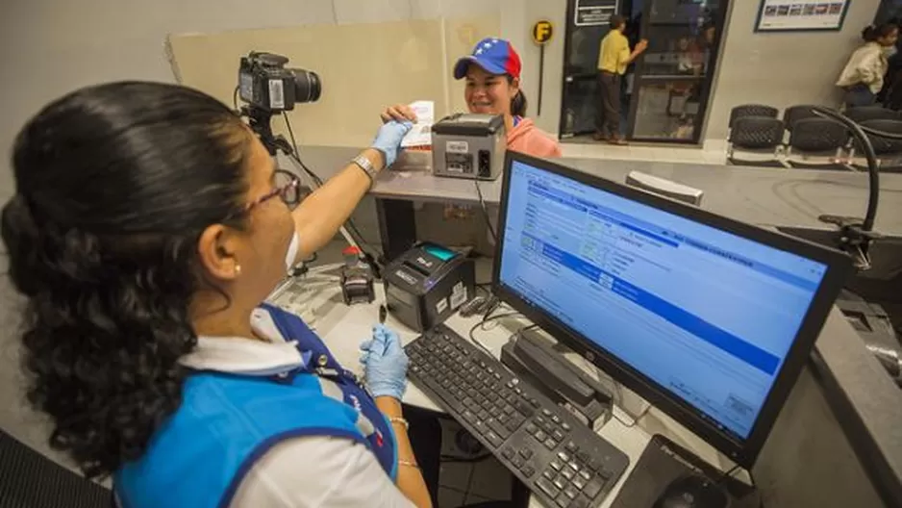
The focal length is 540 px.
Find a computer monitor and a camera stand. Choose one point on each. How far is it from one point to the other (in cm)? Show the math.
Computer monitor: pixel (665, 295), depth ≈ 76.2 cm
Camera stand: pixel (288, 150), depth ≈ 117.0 cm
Gap in the image plane ≈ 71.8 cm
Depth gap = 117.0 - 76.2 = 40.8 cm
Total distance = √(gap in the image plane² + depth gap²) = √(71.8² + 40.8²) = 82.6 cm
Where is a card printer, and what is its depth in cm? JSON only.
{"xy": [428, 285], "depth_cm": 103.8}
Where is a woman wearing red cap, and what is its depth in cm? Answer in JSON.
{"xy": [495, 95], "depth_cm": 156.9}
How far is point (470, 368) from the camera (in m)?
0.949
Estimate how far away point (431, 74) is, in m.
1.931
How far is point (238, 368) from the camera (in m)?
0.629
